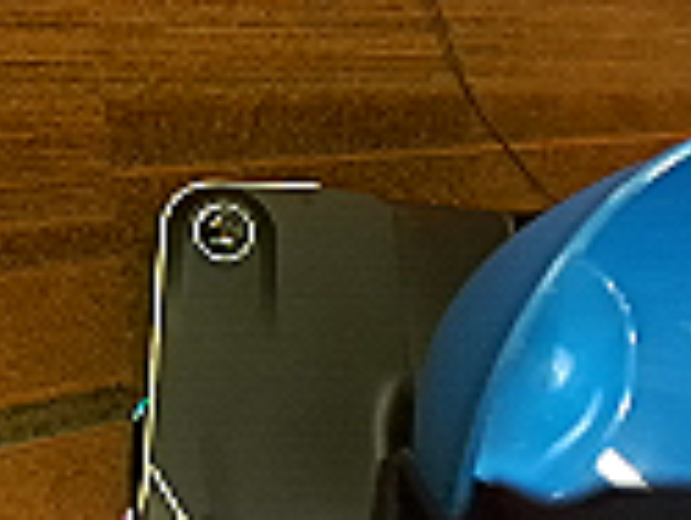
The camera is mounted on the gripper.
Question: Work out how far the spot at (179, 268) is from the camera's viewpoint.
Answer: about 45.3cm

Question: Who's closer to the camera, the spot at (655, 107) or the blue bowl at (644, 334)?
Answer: the blue bowl at (644, 334)

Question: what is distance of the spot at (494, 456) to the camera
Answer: about 16.7cm

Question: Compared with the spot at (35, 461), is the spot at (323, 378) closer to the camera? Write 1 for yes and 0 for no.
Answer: 1

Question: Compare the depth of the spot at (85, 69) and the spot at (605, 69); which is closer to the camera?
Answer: the spot at (85, 69)

